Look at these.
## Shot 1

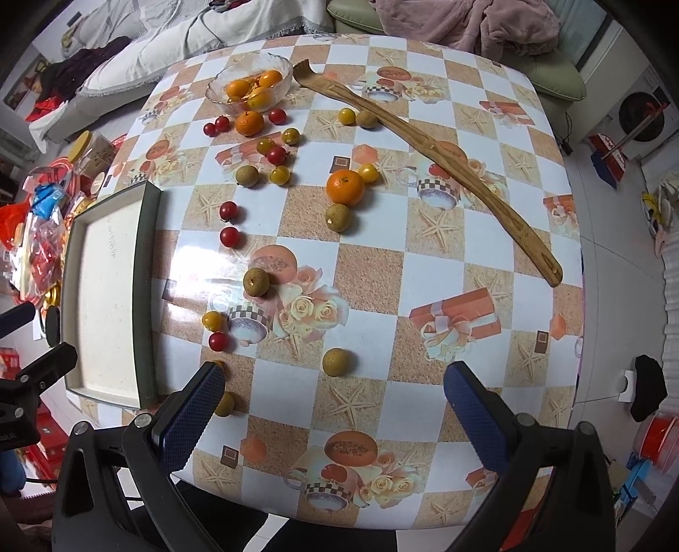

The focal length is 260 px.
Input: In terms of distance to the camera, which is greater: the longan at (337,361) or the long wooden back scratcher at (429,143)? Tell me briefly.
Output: The farther one is the long wooden back scratcher.
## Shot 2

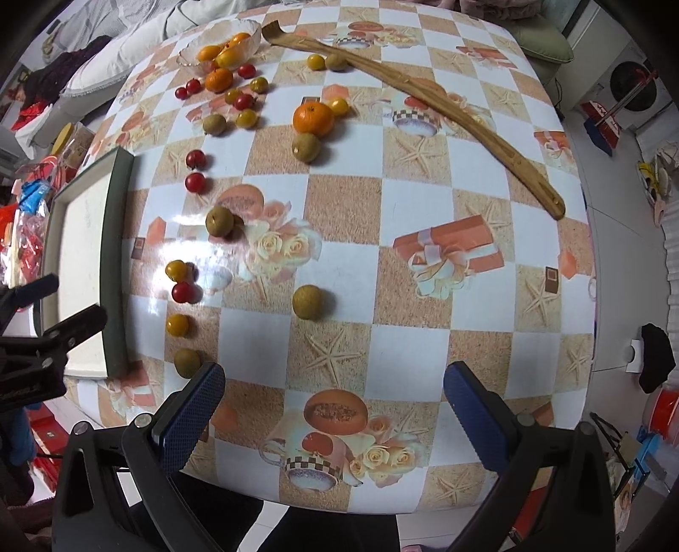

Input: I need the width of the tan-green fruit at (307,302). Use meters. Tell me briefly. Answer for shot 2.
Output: I'd put it at 0.024 metres.
